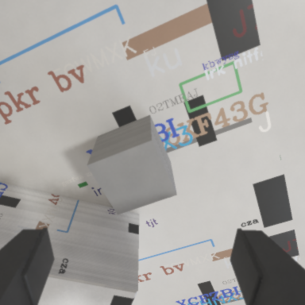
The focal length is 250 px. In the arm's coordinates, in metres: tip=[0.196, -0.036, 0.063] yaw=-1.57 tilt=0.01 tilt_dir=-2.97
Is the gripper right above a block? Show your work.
Block: pixel (132, 166)
Where the gripper would land: (142, 189)
Offset right in the image ≈ -0.004 m
Offset up in the image ≈ 0.012 m
Image right, in the arm's axes = (cos(yaw), sin(yaw)) = (cos(-1.57), sin(-1.57)) = (0.001, -1.000)
Image up, in the arm's axes = (-sin(yaw), cos(yaw)) = (1.000, 0.001)
Move = offset right * image right + offset up * image up = -0.004 * (0.001, -1.000) + 0.012 * (1.000, 0.001) = (0.012, 0.004) m
New position = tip + move = (0.196, -0.036) + (0.012, 0.004) = (0.208, -0.032) m
Distance to move = sqrt(0.012^2 + 0.004^2) = 0.013 m
Lined up (within 0.02 m)? 0.013 < 0.02, so yes
